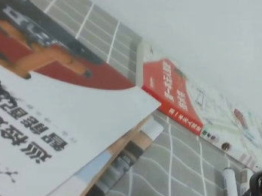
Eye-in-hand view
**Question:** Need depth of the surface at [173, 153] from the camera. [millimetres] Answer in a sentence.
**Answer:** Along the camera's viewing axis, the surface at [173, 153] is 495 mm out.

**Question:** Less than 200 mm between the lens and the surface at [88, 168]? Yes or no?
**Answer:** No

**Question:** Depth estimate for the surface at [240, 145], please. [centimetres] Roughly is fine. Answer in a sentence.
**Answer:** The surface at [240, 145] is at a depth of 61 cm.

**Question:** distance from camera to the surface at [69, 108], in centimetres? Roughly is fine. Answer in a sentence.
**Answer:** The surface at [69, 108] is at a depth of 40 cm.

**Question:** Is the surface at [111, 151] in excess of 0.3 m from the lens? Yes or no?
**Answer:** Yes

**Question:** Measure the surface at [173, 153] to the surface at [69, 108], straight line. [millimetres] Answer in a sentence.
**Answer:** The direct distance between the surface at [173, 153] and the surface at [69, 108] works out to 147 mm.

